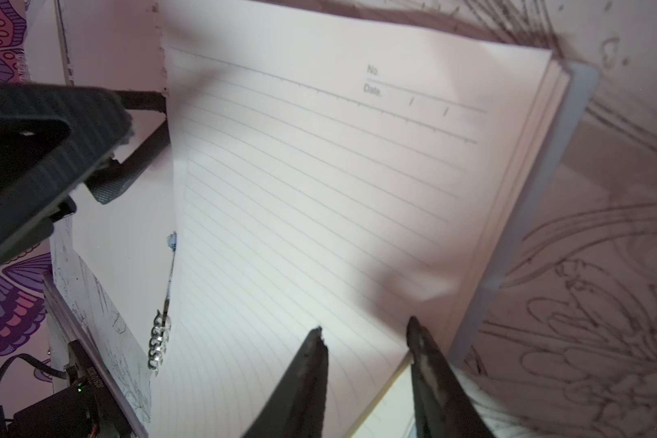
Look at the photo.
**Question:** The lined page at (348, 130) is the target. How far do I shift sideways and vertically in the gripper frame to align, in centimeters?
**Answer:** The gripper should go 0.8cm left and 6.1cm up.

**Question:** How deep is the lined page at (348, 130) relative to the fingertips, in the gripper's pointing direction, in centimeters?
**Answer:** 3.6cm or so.

